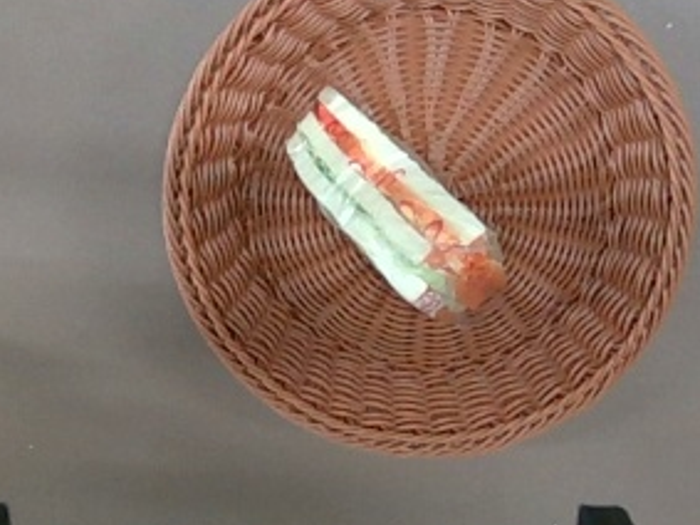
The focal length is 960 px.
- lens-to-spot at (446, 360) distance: 59.5 cm
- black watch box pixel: not visible
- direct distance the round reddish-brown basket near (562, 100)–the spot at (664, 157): 6.7 cm
